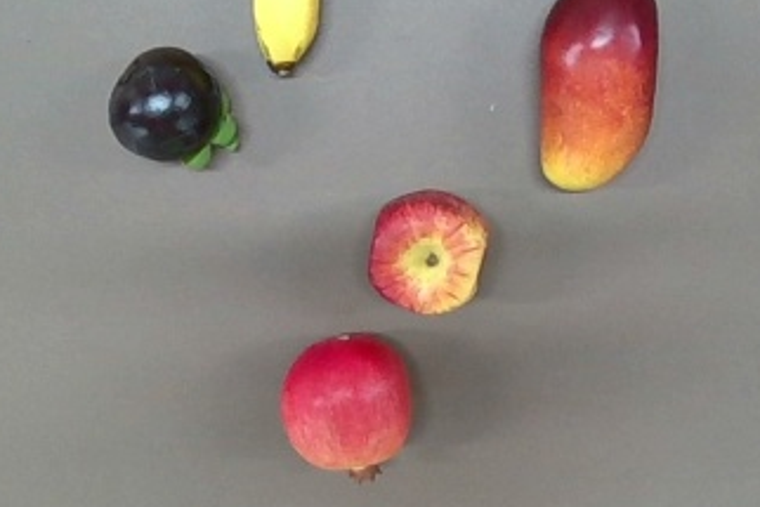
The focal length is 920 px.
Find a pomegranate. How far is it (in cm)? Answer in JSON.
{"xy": [348, 404], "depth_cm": 51.1}
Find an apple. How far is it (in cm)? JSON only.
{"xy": [430, 253], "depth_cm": 49.6}
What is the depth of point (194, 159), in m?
0.518
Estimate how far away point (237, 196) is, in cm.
54.7
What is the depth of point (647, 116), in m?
0.493
